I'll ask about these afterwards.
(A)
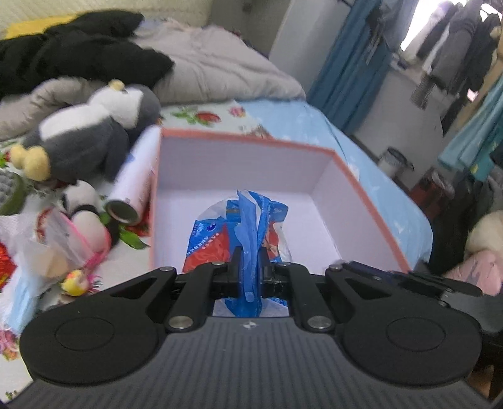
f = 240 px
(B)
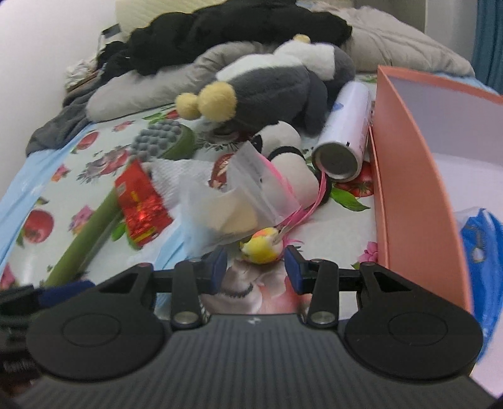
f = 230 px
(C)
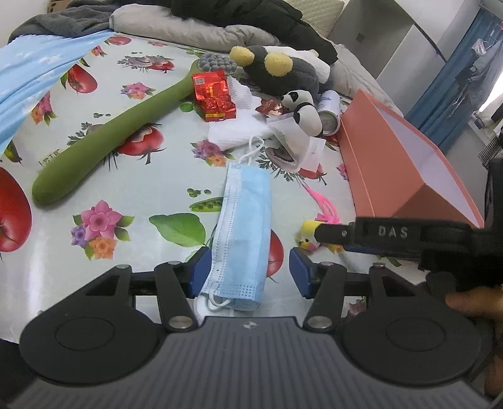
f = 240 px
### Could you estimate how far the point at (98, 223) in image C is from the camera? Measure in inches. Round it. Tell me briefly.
Around 7 in.

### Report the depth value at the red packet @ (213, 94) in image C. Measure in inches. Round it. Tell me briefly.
Roughly 14 in.

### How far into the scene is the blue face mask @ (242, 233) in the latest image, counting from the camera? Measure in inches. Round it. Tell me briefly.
Close to 8 in.

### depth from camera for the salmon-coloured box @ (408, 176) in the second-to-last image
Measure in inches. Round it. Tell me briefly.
Around 5 in.

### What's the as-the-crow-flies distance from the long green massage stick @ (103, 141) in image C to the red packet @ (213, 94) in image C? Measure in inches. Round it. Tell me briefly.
Around 8 in.

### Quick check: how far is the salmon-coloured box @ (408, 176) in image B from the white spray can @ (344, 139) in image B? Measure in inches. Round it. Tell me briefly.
approx 4 in

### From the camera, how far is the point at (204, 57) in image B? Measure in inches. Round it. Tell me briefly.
Looks like 18 in.

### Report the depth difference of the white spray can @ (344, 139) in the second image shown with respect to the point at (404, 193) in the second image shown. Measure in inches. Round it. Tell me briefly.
It's 4 in deeper.

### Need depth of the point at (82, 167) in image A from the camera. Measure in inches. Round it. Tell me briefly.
Close to 11 in.

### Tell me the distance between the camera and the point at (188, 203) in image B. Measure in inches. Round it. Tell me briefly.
8 in, roughly.

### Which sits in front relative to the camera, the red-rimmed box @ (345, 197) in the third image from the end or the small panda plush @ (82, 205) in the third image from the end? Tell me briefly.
That's the small panda plush.

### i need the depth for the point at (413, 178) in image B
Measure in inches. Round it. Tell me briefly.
That's 5 in.

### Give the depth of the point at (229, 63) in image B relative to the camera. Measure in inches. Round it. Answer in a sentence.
The point at (229, 63) in image B sits about 18 in away.

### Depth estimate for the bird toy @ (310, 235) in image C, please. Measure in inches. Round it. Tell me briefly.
Around 10 in.

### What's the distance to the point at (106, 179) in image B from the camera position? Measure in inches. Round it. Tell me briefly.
Around 13 in.

